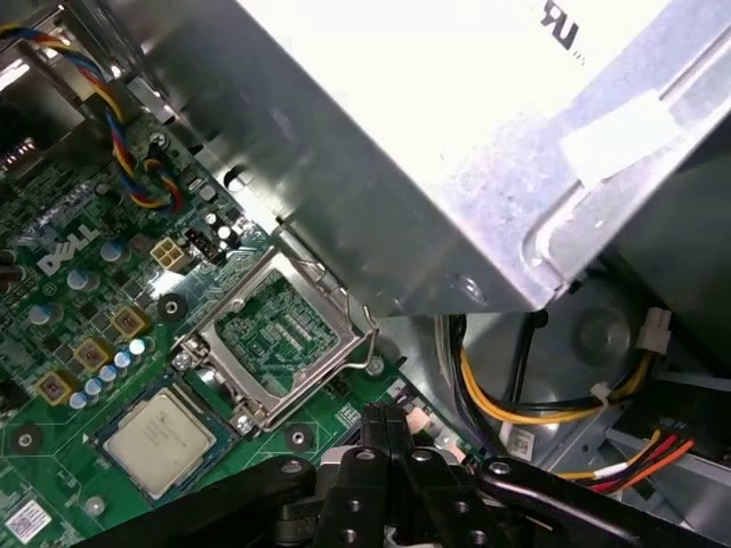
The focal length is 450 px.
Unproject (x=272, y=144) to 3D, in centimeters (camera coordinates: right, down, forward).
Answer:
(-2.0, -3.1, 10.0)

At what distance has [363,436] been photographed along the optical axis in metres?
0.14

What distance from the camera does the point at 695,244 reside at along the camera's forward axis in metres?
0.17

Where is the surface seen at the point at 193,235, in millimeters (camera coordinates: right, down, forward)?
(-68, -19, 180)

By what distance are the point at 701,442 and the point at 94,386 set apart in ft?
0.74

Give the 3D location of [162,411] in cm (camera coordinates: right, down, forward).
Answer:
(-7.9, 5.1, 17.8)

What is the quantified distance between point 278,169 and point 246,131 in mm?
12

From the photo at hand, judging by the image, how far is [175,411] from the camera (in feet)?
0.58

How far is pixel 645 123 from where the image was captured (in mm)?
58

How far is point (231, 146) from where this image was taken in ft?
0.50

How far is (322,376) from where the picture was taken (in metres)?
0.19

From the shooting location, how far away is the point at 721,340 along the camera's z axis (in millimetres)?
197

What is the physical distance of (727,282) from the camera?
17.0 cm

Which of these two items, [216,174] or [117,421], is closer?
[117,421]

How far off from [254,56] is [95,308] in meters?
0.16

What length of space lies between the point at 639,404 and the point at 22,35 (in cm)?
25.7

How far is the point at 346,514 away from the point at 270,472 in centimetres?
2.6

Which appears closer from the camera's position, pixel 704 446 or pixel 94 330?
pixel 704 446

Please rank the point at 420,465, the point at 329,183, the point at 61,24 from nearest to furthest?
the point at 329,183
the point at 420,465
the point at 61,24

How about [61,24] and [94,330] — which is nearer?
[61,24]

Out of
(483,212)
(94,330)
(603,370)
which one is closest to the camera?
(483,212)

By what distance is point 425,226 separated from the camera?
0.206 feet

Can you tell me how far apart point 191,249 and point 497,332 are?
0.14 metres
